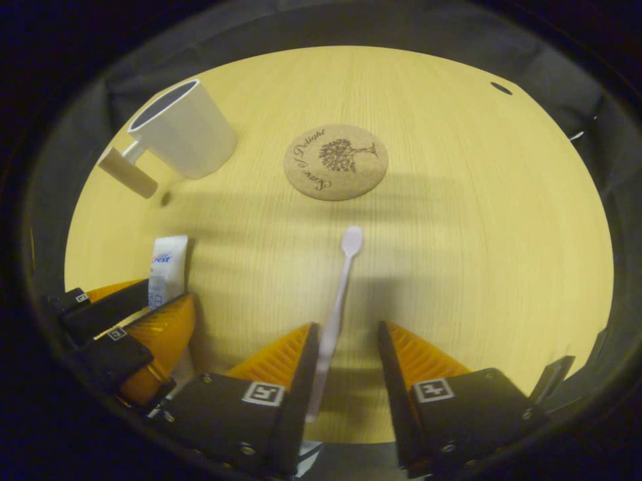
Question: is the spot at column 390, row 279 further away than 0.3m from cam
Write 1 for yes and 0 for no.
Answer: 0

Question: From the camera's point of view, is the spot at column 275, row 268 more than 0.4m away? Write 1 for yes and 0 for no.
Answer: 0

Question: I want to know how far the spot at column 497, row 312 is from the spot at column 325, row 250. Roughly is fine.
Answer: 0.16m.

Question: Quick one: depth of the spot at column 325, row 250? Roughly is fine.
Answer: 0.17m.

